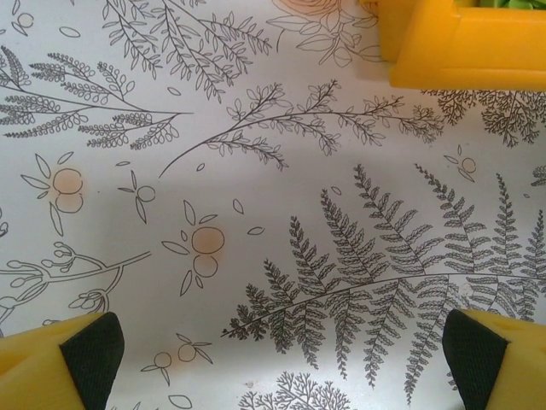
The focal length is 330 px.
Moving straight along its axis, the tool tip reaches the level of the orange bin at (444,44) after 2.4 inches.
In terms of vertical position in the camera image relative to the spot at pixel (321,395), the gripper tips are further up.
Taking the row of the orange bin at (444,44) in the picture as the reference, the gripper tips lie below it.
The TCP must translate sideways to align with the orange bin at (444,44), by 2.3 inches to the right.
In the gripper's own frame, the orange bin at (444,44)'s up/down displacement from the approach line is 2.8 inches up.
